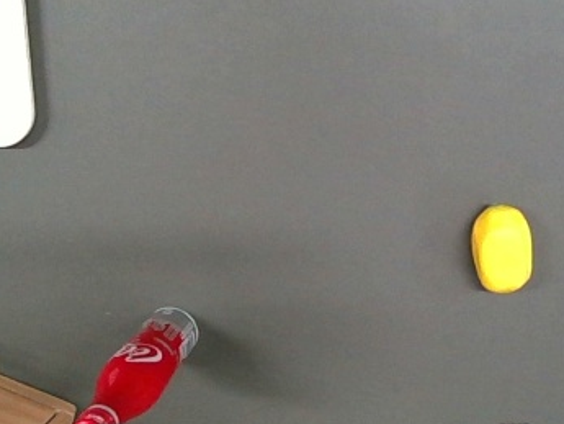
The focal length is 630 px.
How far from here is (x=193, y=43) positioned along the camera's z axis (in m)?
0.57

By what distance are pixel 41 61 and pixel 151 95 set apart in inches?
4.09

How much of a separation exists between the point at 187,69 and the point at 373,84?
0.17 meters

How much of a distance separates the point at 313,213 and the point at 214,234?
0.10 metres

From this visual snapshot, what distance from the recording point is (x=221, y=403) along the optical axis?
0.66m

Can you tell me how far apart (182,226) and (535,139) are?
33.9 cm

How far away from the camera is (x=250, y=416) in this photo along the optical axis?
656 millimetres

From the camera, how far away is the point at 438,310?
23.64 inches

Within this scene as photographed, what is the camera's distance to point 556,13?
20.65 inches

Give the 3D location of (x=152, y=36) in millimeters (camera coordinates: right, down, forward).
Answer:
(-114, -156, 577)

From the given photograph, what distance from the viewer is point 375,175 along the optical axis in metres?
0.58

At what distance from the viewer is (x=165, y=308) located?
0.64 m

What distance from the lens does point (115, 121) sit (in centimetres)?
60.0

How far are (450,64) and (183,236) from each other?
29.5 cm

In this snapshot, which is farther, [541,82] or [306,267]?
[306,267]

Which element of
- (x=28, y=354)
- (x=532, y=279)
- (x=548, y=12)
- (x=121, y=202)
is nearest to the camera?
(x=548, y=12)

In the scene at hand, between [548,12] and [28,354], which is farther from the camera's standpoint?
[28,354]

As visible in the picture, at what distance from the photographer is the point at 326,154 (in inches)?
22.83

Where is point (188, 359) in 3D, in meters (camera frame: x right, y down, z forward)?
(-0.093, 0.150, 0.650)

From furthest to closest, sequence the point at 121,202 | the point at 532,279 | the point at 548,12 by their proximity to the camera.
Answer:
the point at 121,202 → the point at 532,279 → the point at 548,12

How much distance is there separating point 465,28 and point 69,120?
0.37m

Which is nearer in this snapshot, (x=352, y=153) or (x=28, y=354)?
(x=352, y=153)

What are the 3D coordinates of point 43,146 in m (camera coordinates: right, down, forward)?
(-0.222, -0.061, 0.616)
